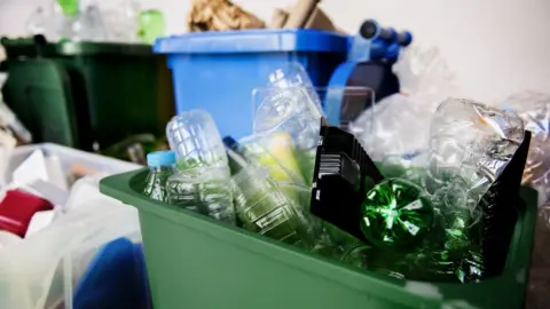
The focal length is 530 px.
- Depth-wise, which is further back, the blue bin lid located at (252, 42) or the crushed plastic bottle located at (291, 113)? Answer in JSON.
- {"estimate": "blue bin lid"}
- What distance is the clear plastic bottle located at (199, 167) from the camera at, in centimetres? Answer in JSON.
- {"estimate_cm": 86}
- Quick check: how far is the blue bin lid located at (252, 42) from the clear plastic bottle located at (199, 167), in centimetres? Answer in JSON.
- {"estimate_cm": 38}
